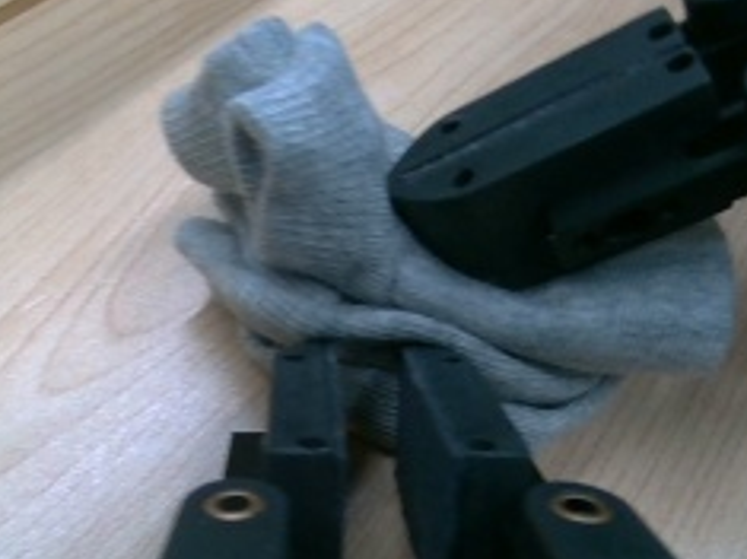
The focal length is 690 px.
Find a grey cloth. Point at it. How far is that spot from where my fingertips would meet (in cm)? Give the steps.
Where the fingertips would meet: at (358, 405), depth ≈ 11.4 cm
Grey cloth: at (309, 258), depth ≈ 9.2 cm
Forward = object depth - fingertip depth = 9.2 - 11.4 = -2.2 cm
Right of the fingertips ≈ -0.8 cm
Down from the fingertips ≈ -2.1 cm
Distance = sqrt(forward^2 + right^2 + down^2) = sqrt((-2.2)^2 + (-0.8)^2 + (-2.1)^2) = 3.1 cm
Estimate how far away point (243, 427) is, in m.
0.115
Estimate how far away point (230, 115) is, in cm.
8.3
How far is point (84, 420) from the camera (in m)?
0.114
